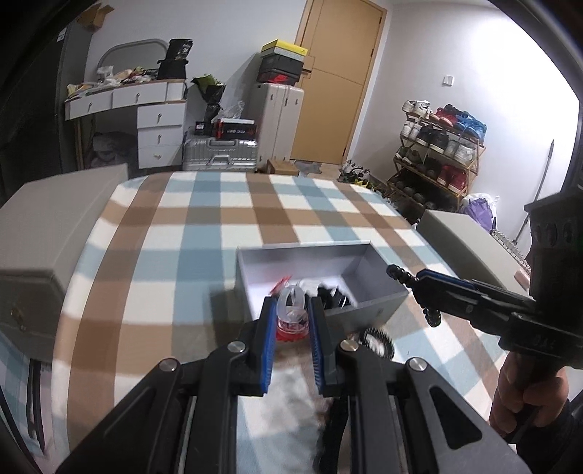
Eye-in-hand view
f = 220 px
(1) Tell me how far into the scene the open grey box sits, measured from the camera. In m, please. Round it.
Solution: 0.27 metres
